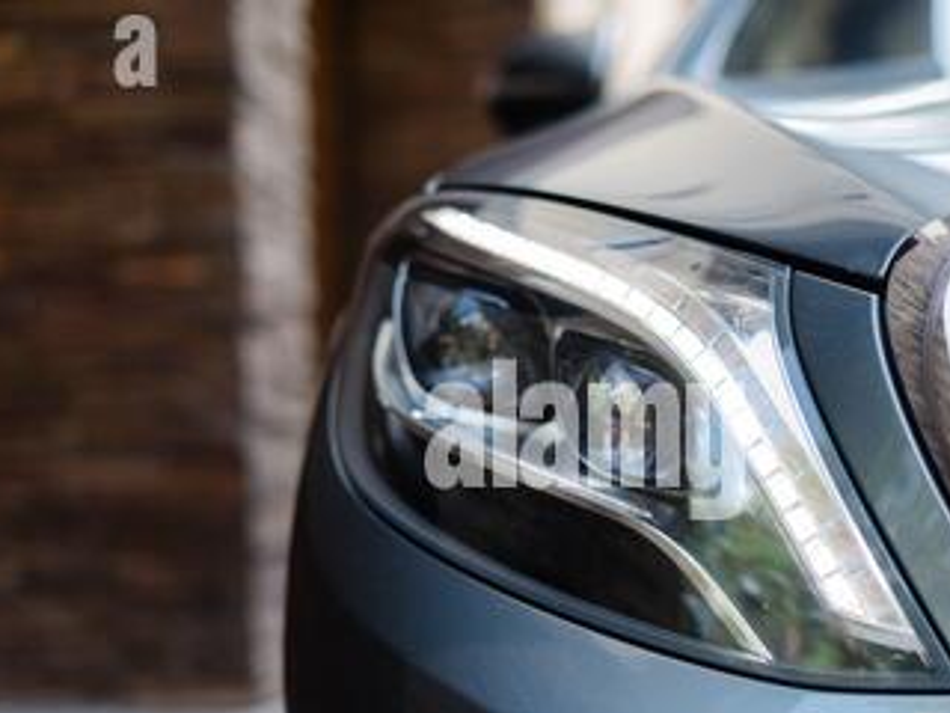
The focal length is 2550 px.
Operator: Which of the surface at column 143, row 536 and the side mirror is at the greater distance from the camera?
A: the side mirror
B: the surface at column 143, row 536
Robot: B
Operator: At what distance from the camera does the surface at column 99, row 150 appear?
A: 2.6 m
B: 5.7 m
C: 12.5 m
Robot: B
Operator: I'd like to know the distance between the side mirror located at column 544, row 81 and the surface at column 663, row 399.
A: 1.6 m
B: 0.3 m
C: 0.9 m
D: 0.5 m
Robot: A
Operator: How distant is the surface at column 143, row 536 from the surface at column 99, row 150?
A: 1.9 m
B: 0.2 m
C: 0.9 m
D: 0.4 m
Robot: C
